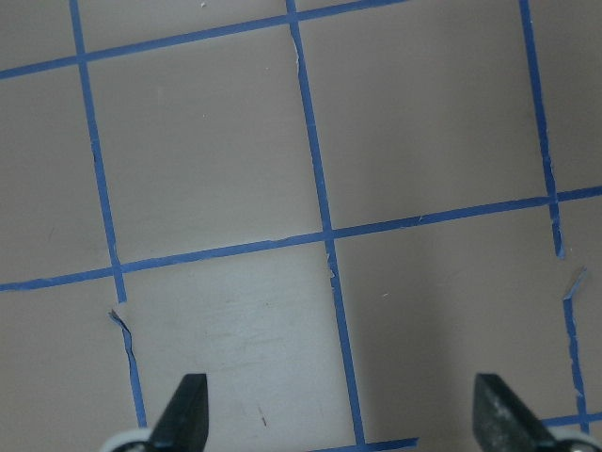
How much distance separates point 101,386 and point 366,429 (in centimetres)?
30.3

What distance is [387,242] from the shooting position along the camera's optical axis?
0.473 meters

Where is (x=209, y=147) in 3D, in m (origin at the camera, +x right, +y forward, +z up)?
(-0.106, 0.479, 0.086)

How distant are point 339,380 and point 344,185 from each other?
0.215 metres

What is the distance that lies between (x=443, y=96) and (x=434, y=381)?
1.014 feet

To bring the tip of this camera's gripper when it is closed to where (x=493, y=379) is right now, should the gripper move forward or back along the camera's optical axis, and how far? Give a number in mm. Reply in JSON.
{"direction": "back", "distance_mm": 23}

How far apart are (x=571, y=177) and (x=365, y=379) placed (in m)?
0.310

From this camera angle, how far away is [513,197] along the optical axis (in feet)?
1.527

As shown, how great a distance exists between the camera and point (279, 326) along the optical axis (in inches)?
18.98

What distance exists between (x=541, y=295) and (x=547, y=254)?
0.044 meters

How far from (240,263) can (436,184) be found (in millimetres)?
231

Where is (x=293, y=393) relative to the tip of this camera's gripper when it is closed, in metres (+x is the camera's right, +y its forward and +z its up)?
(-0.024, 0.323, -0.128)

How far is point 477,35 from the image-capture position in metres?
0.462

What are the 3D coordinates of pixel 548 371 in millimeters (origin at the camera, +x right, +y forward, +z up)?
(263, 469, -158)

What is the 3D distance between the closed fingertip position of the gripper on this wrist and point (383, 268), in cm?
32.2

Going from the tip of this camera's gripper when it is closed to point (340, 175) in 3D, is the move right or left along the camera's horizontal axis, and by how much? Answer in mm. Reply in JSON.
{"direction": "right", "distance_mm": 26}

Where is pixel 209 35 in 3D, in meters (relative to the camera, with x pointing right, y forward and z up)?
(-0.105, 0.476, 0.208)

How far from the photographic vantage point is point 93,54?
48.4cm

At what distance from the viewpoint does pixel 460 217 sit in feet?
1.538

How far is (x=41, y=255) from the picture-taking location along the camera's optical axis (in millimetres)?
493

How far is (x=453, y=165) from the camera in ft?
1.534

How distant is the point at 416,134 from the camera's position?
1.537 feet
